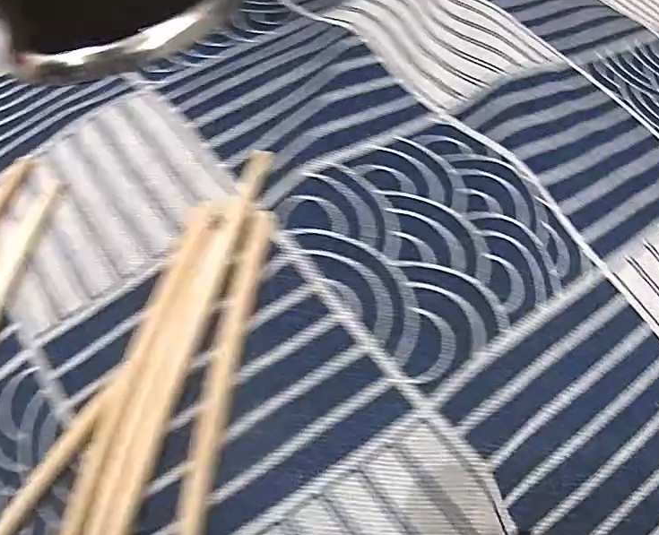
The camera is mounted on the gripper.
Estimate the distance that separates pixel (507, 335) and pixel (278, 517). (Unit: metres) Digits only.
0.07
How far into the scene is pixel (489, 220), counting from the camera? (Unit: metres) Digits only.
0.16
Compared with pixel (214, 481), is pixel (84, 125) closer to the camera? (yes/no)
no
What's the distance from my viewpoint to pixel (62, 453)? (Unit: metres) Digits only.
0.12
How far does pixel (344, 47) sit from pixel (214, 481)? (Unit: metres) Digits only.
0.16
